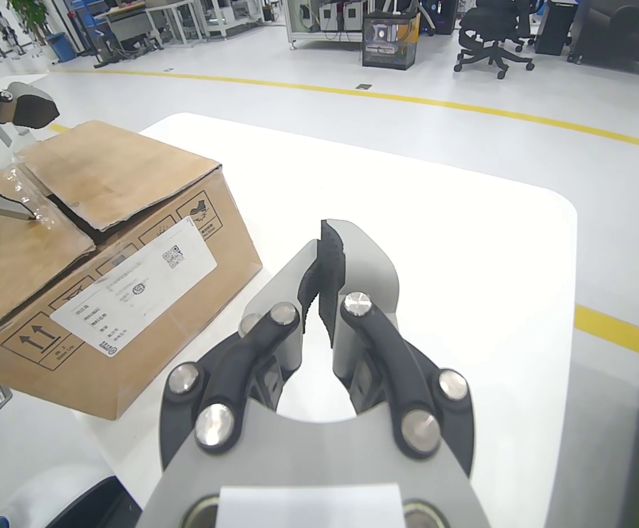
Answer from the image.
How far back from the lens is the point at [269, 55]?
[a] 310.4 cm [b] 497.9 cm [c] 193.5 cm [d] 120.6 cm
[a] 310.4 cm
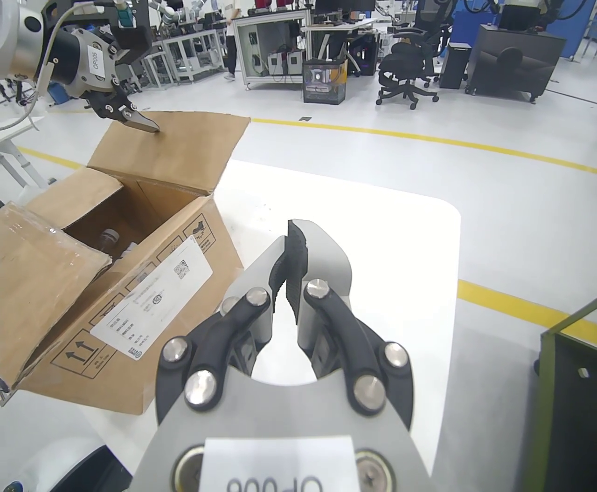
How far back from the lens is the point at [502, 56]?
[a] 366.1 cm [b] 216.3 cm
[b] 216.3 cm
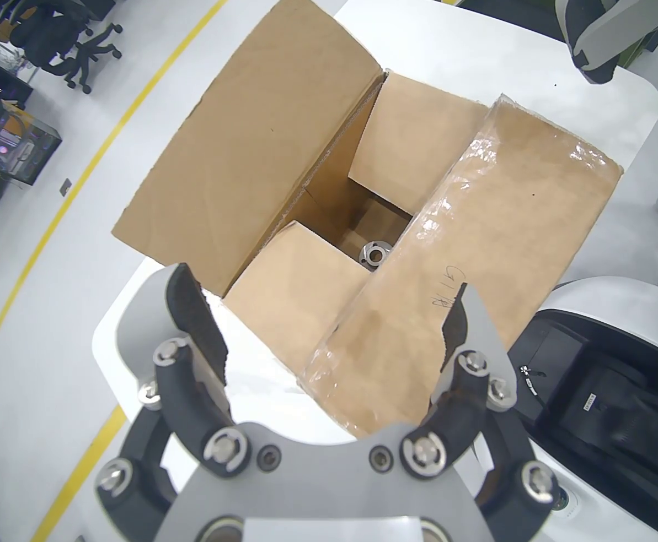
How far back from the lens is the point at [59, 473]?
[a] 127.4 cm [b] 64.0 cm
[a] 127.4 cm
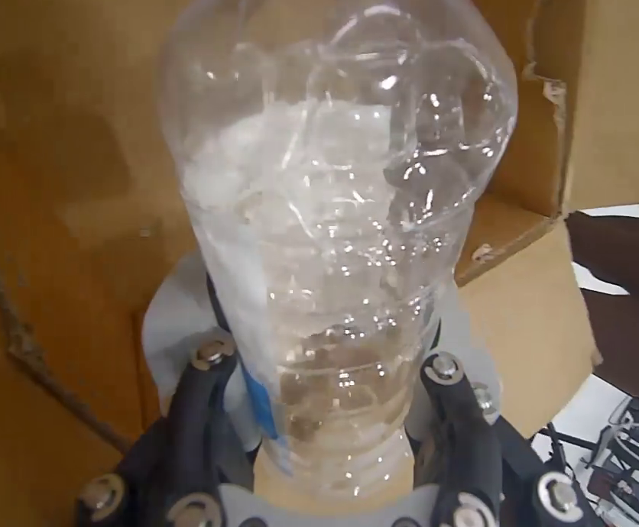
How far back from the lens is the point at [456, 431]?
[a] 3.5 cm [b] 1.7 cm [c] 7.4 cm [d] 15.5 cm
[c] 7.4 cm
